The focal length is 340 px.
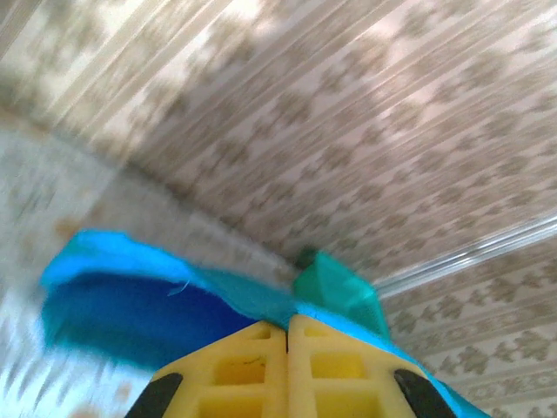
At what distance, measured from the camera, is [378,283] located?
1.062 m

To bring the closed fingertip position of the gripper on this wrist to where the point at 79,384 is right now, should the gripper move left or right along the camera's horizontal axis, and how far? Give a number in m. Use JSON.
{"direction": "left", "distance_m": 0.233}

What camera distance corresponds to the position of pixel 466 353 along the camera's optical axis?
2.828ft

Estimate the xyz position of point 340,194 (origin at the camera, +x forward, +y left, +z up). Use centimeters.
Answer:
(72.2, -12.6, 3.2)

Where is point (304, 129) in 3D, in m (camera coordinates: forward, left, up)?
(0.579, -0.039, 0.137)

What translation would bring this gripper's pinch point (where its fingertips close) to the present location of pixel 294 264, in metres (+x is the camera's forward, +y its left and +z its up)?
(0.830, -0.034, -0.114)

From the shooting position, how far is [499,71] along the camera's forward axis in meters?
0.528

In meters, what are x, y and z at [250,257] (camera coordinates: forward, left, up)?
(0.781, 0.072, -0.110)

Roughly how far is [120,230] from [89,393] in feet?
0.748

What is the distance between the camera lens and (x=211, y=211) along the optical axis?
713 mm

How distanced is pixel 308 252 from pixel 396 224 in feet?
0.756

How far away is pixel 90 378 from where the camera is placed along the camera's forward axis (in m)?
0.397

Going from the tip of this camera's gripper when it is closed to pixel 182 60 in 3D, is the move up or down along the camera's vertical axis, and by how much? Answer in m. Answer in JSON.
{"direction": "up", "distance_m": 0.239}

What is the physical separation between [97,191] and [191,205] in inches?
7.82

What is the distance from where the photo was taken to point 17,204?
420 millimetres

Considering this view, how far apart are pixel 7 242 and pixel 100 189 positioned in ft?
0.522

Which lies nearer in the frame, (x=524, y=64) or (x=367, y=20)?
(x=367, y=20)

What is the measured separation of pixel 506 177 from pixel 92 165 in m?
0.813

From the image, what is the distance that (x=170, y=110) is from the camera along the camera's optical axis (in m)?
0.520

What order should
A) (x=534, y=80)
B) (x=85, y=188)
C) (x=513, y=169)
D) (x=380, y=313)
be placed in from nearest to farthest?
(x=85, y=188) → (x=534, y=80) → (x=513, y=169) → (x=380, y=313)

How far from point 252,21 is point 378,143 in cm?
30.8

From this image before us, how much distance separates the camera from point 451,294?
37.30 inches

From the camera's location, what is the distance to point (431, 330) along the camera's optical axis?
36.93 inches

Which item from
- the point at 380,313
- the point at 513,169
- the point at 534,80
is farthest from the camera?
the point at 380,313

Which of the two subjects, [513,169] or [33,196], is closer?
[33,196]

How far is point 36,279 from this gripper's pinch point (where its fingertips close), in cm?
42.4

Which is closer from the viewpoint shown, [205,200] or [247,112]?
[247,112]
